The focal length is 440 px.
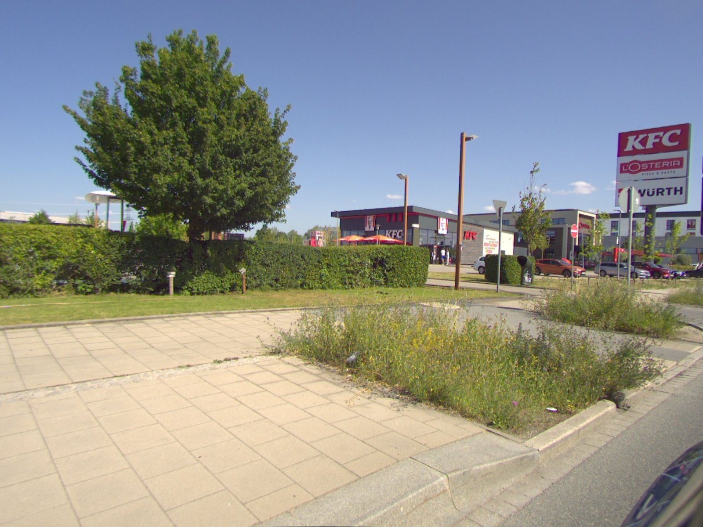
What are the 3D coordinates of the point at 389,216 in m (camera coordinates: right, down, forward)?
(4.71, -5.68, 55.46)

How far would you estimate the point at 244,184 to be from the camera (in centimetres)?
950

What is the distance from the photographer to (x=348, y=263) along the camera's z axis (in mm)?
14767

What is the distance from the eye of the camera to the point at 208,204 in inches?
370

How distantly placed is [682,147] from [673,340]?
6737 cm

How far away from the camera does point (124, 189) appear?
369 inches

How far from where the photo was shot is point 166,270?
33.8 feet

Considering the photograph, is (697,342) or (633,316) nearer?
(697,342)

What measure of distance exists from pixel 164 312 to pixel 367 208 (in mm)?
49921

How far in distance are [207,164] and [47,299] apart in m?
4.02

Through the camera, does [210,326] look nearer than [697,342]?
Yes

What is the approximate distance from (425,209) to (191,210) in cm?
4465

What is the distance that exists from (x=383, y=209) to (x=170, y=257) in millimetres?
45159

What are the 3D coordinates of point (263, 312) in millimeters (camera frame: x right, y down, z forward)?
(-1687, 900, 8254)

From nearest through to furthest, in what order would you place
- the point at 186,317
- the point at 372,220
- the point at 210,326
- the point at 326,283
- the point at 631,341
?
the point at 210,326 → the point at 186,317 → the point at 631,341 → the point at 326,283 → the point at 372,220

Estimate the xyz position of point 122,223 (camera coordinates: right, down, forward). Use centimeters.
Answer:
(-825, -139, 1526)

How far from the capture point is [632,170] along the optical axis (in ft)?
213

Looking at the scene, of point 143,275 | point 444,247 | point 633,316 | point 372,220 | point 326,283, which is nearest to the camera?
point 633,316

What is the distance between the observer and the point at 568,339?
26.0 ft

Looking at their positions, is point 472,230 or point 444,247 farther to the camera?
point 472,230

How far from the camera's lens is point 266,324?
7177 mm

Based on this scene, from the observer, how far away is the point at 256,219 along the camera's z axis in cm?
1182

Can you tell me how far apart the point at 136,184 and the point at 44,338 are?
4548mm
